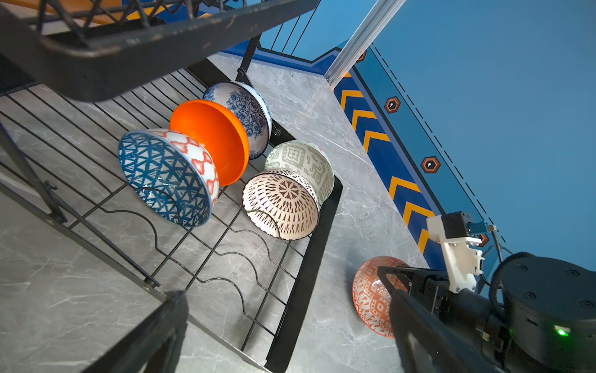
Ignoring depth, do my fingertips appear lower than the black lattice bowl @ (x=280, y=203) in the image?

yes

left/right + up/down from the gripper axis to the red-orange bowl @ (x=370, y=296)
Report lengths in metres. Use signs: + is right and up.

0.139, -0.232

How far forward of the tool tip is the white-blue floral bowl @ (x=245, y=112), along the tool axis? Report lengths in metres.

0.310

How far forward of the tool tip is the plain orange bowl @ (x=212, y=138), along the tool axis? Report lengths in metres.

0.228

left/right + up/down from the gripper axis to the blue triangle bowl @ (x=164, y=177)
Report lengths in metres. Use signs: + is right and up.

-0.161, -0.029

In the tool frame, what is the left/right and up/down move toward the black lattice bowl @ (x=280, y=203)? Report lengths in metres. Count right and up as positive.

-0.013, -0.094

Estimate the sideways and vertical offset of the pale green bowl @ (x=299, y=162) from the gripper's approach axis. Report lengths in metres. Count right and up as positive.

0.021, -0.051

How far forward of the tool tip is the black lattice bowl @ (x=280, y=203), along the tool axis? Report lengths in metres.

0.233

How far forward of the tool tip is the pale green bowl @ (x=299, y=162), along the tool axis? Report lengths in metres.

0.295

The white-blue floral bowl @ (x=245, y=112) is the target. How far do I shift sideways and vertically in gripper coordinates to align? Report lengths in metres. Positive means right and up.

-0.073, 0.028

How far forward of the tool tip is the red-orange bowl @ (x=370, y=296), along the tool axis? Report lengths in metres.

0.173

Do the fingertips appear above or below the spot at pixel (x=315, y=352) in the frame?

above

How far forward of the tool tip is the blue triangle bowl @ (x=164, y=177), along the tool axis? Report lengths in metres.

0.189

